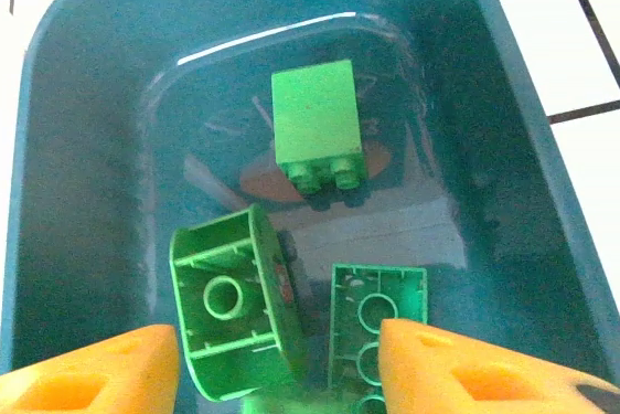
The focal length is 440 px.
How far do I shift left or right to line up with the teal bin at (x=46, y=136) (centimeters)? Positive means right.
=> -8.6
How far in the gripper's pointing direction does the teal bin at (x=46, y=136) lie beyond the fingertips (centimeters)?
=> 8.8
